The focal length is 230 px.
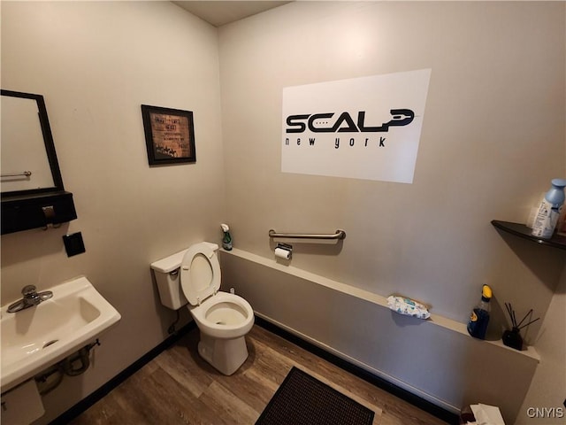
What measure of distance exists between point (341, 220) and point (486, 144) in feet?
2.75

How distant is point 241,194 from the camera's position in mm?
2016

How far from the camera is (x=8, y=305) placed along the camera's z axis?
1.06 metres

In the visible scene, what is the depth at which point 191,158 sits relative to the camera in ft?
5.83

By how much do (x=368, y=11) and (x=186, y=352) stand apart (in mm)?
2631

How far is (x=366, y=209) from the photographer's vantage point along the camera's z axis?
147cm

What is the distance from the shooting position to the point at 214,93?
1.86m

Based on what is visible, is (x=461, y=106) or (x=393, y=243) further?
(x=393, y=243)

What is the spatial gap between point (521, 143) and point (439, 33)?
0.65 m

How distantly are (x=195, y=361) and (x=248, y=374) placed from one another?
1.46 ft

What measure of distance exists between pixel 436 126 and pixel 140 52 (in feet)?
5.74

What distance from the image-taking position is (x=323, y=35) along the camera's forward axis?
1389mm

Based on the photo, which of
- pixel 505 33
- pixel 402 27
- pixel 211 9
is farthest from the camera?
pixel 211 9

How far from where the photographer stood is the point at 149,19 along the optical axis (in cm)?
139

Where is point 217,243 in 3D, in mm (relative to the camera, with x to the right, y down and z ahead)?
(-617, 290, 2168)

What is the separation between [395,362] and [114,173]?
216 cm

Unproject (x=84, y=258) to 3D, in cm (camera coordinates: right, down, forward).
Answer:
(-114, 27, 131)

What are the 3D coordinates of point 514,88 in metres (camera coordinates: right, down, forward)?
(1.03, -0.55, 1.02)

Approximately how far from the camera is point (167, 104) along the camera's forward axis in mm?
1565

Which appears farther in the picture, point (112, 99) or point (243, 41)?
point (243, 41)

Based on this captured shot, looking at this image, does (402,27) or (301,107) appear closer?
(402,27)

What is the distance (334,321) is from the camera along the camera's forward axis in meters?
1.71

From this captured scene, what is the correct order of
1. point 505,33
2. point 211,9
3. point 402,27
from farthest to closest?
point 211,9 > point 402,27 > point 505,33
